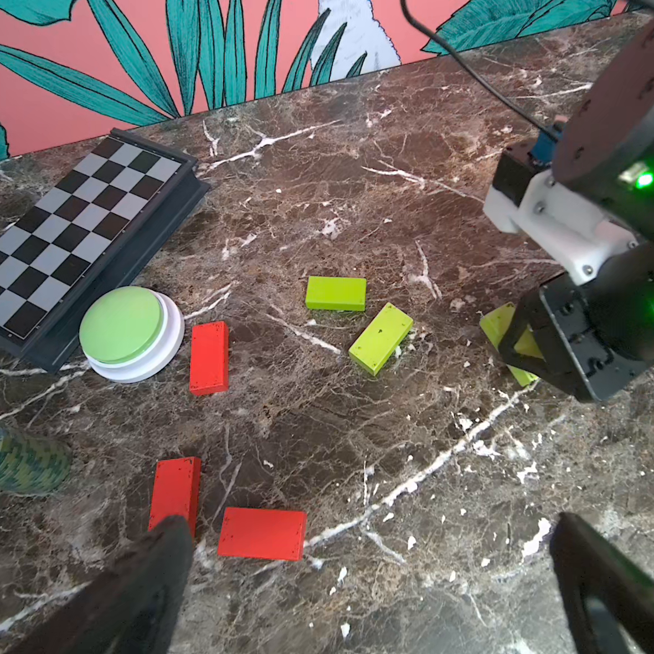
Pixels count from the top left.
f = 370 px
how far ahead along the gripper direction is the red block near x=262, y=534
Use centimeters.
Roughly 11.5 centimeters.

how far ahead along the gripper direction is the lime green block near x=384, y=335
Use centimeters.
Roughly 23.4 centimeters.

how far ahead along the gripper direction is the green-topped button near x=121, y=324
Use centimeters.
Roughly 23.2 centimeters.

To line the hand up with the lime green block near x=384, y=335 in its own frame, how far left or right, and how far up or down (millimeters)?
Right by 14 millimeters and down by 74 millimeters.

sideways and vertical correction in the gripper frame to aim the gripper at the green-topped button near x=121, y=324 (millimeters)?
Left by 219 millimeters and down by 62 millimeters.

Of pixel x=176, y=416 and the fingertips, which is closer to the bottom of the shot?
The fingertips.

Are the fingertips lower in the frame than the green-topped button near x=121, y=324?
Yes.

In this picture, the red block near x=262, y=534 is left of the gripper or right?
Left.

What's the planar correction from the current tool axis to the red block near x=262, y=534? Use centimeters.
Left by 7.8 centimeters and down by 16.4 centimeters.

